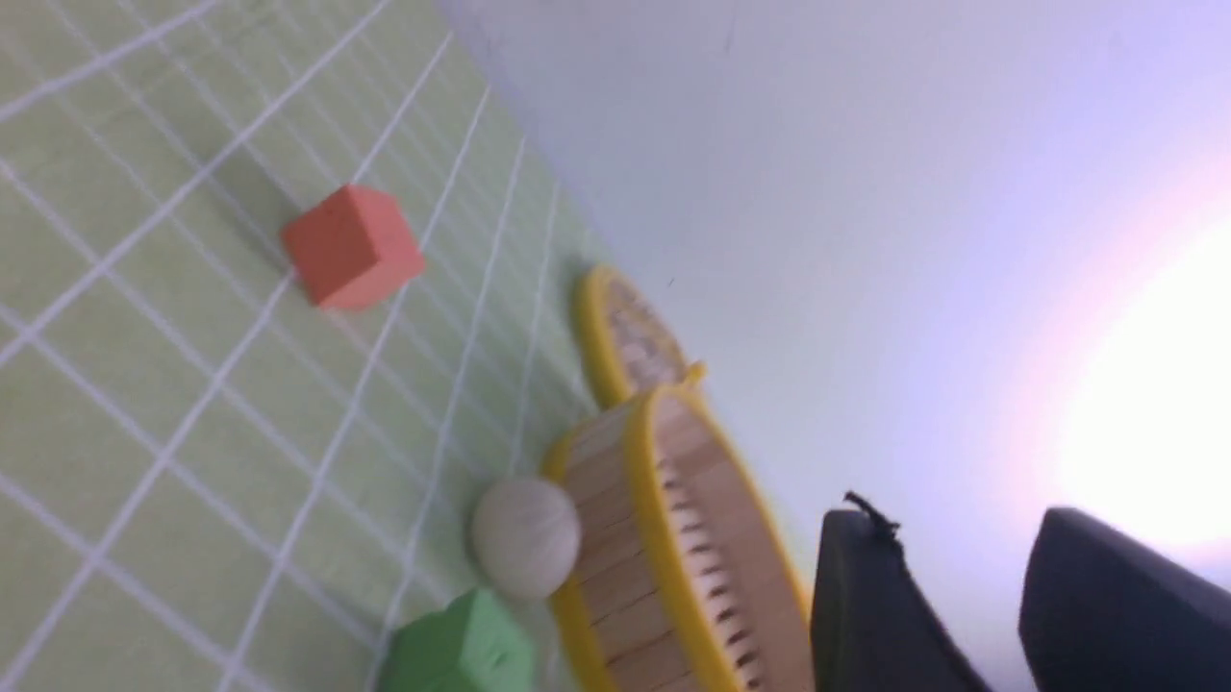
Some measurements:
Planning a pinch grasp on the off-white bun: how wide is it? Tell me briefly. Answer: My estimate is 4.7 cm.
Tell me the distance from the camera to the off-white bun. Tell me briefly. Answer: Maybe 36.4 cm.
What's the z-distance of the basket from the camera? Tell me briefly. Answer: 40.8 cm.
